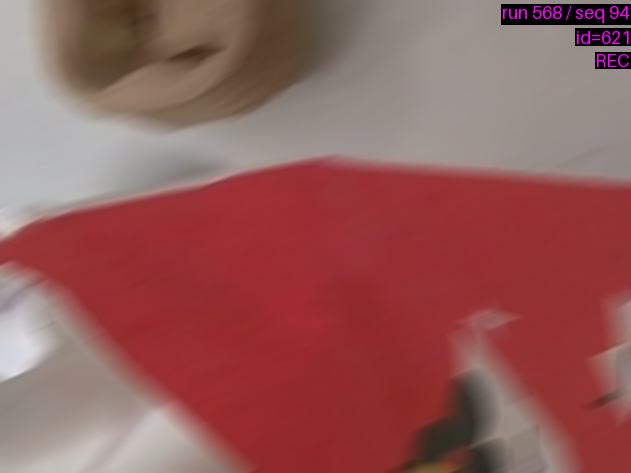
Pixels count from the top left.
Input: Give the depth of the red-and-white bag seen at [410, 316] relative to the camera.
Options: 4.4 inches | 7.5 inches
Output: 4.4 inches
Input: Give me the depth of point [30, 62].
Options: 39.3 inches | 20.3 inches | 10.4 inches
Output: 20.3 inches
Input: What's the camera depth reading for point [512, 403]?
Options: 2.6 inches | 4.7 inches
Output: 4.7 inches
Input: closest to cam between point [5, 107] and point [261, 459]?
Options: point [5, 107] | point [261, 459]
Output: point [261, 459]
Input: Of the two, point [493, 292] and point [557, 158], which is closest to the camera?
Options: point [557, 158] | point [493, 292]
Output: point [493, 292]
